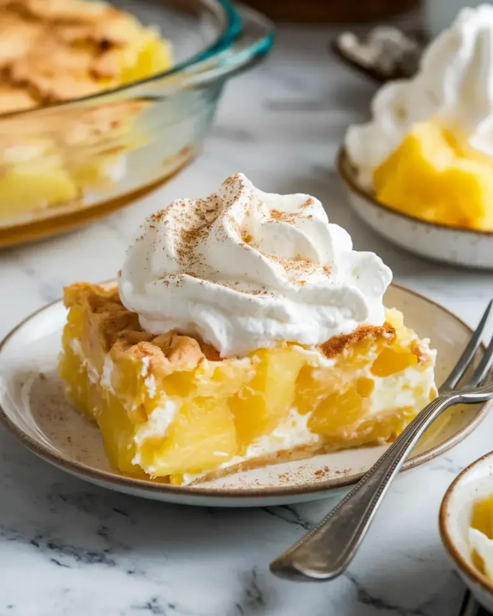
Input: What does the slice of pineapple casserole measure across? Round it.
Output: 9 centimetres.
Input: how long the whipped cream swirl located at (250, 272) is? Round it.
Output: 9 centimetres.
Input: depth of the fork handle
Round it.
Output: 40 centimetres.
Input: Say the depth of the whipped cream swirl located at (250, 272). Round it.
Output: 46 centimetres.
